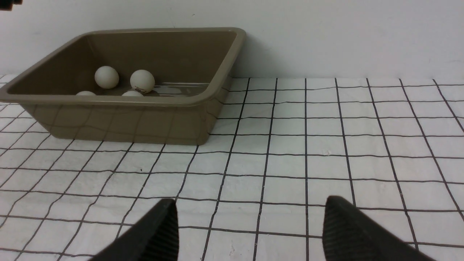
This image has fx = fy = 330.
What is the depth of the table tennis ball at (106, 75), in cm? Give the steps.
Actual size: about 4.0 cm
Edge pixels: (106, 66), (106, 88)
Size in pixels = 88 - 66 = 22 px
Depth = focal length * actual size / size in pixels = 330 * 4.0 / 22 = 60.0 cm
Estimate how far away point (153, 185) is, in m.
0.397
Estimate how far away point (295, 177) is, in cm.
38.3
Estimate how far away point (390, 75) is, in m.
0.536
